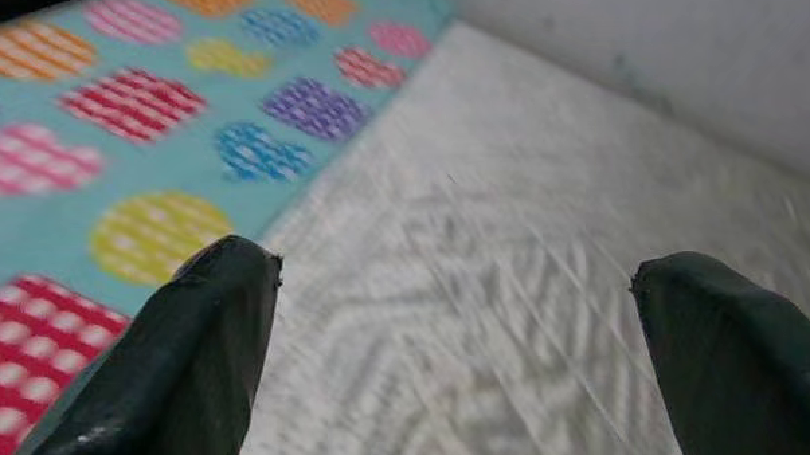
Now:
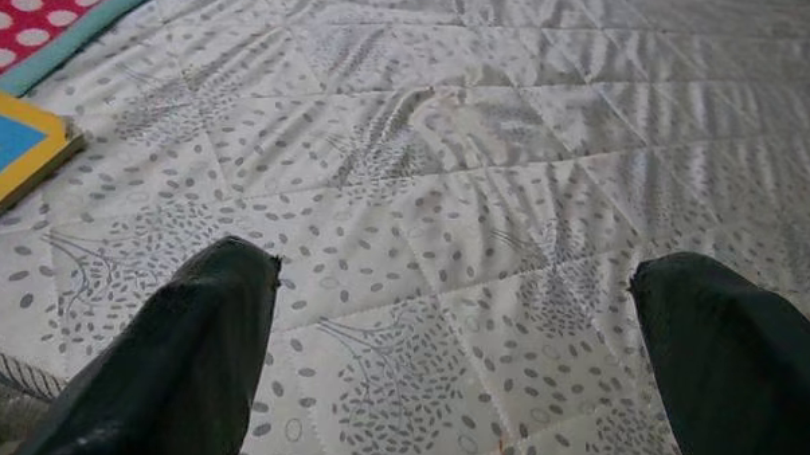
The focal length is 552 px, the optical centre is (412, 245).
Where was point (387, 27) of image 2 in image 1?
[388, 331]
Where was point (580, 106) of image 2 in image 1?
[566, 406]
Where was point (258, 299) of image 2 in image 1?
on the gripper
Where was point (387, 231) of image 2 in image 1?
out of view
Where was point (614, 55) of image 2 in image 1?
[599, 328]
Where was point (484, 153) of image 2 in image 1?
out of view
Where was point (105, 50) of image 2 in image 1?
hidden
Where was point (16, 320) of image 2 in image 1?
out of view
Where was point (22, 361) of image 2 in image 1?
out of view
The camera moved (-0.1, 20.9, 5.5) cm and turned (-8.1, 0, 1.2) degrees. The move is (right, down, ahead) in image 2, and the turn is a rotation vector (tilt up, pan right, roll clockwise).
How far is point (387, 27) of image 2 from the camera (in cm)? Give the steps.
In image 1: (388, 331)
Lens distortion: small
With the camera's turn undone = (388, 331) rotated by (8.1, 0, -1.2) degrees = (389, 253)
Disparity in y = 253 - 27 = 226 px
Pixels from centre = 253 - 245 = 8 px
Depth = (focal length * move down - pixels from centre * move ahead) / disparity = (552 * 20.9 - 8 * 5.5) / 226 = (11536.8 - 44) / 226 = 11492.8 / 226 = 50.9 cm
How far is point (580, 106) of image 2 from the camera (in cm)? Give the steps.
In image 1: (566, 406)
Lens distortion: small
With the camera's turn undone = (566, 406) rotated by (8.1, 0, -1.2) degrees = (564, 321)
Disparity in y = 321 - 106 = 215 px
Pixels from centre = 321 - 245 = 76 px
Depth = (focal length * move down - pixels from centre * move ahead) / disparity = (552 * 20.9 - 76 * 5.5) / 215 = (11536.8 - 418) / 215 = 11118.8 / 215 = 51.7 cm
